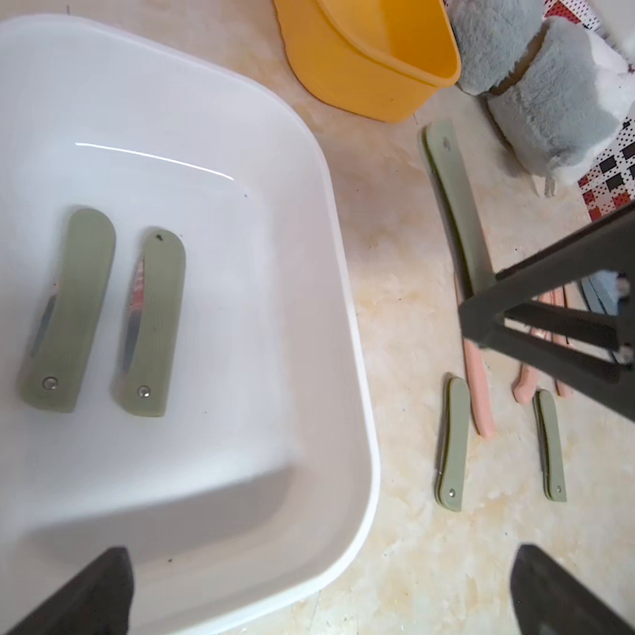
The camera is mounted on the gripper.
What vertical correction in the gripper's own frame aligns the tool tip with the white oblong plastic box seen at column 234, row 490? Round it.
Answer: 0.08 metres down
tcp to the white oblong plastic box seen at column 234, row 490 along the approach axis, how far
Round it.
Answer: roughly 0.10 metres
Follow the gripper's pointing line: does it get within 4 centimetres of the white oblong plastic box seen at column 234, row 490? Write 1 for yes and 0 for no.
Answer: 0
